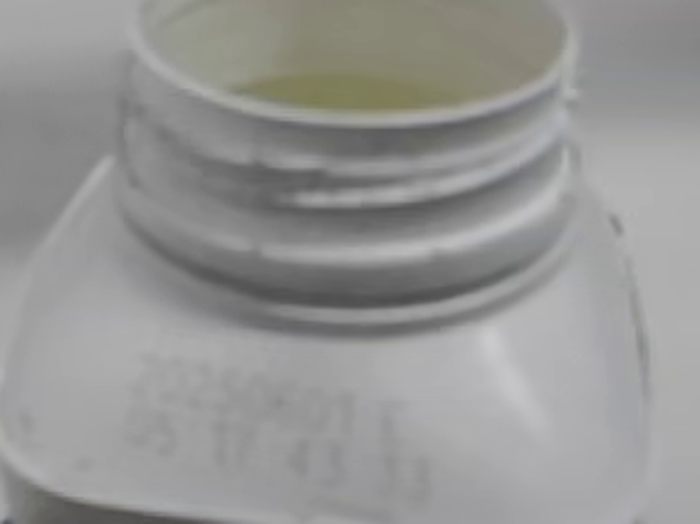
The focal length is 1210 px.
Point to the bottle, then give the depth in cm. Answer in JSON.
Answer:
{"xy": [320, 512], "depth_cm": 8.7}

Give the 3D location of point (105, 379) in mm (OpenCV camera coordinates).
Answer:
(-18, 9, 91)

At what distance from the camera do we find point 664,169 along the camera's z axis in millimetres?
307

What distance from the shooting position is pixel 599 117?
32.9 cm

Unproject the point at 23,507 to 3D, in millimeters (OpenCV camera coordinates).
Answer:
(-25, 19, 92)

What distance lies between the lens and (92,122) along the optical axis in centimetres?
32.1

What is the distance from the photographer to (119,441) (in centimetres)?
8.9

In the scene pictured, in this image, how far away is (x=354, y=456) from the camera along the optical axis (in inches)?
3.48

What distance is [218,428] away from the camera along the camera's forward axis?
0.291 ft

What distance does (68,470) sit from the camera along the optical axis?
0.089 metres

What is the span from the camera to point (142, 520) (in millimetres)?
87
